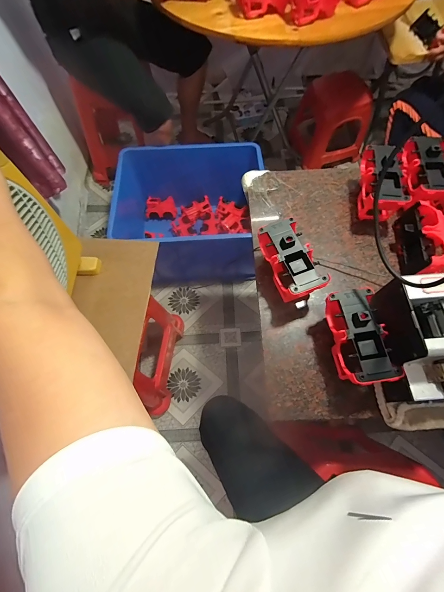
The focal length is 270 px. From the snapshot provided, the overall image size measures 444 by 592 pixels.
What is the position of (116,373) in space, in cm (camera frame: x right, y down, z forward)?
(-7.5, 5.6, 19.5)

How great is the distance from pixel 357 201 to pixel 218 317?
30.73 inches

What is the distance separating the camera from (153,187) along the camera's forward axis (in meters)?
1.421

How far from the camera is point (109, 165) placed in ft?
4.923

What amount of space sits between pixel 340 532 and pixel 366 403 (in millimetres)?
352

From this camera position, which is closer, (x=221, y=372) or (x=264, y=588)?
(x=264, y=588)

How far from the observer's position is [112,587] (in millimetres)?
116

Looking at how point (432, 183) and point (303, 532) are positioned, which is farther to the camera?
point (432, 183)

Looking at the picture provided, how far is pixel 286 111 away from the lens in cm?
181.5

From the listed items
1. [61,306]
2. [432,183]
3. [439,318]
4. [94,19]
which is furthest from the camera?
[94,19]

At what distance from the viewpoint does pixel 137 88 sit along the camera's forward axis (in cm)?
118.0

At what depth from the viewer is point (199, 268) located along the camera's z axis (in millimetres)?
1257

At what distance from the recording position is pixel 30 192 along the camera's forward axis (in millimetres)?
512

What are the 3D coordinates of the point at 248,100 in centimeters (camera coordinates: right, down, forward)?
(18.1, -135.3, 188.5)

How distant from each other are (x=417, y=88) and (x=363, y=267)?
3.793 feet

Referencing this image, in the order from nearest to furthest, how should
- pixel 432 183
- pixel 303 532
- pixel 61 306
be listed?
pixel 303 532, pixel 61 306, pixel 432 183

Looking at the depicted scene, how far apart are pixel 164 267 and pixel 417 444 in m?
1.232

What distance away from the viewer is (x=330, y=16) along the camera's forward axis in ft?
2.764

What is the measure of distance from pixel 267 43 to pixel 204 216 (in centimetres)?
73.4

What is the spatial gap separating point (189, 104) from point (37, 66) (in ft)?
2.284

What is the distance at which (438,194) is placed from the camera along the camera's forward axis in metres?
0.569

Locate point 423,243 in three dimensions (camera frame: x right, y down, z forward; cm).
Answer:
(39.4, -10.3, 53.3)

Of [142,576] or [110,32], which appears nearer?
[142,576]
